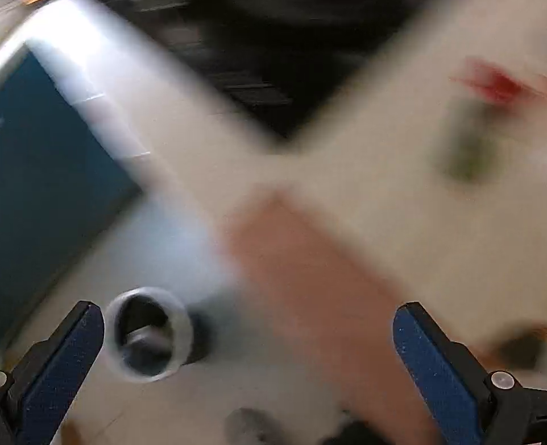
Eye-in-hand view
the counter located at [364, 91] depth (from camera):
33 centimetres.
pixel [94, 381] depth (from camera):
111 centimetres.
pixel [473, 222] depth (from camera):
26 centimetres.
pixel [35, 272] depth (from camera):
108 centimetres.
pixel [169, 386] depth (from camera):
105 centimetres.
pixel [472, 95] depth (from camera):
30 centimetres.
